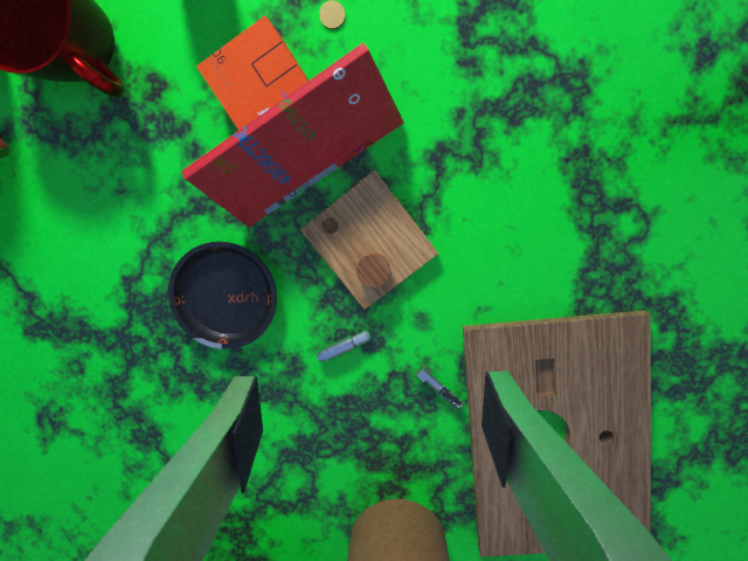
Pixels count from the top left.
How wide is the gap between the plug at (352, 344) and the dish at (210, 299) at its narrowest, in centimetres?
4.5

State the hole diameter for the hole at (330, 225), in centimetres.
1.3

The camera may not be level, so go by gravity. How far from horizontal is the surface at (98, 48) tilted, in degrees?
82

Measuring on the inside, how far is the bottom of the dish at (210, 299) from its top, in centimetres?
1.1

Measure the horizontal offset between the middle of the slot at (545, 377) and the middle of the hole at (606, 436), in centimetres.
7.2

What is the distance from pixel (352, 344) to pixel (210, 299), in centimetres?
12.1

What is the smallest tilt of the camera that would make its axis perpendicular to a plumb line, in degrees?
79

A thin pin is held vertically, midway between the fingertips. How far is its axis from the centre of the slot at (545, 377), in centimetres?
14.9

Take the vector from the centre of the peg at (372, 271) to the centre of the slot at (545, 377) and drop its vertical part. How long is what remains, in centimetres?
16.3

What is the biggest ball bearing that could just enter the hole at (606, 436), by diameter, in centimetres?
1.1

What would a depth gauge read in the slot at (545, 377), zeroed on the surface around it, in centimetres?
0.6

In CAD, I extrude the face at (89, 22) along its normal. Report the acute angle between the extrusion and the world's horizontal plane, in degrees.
5

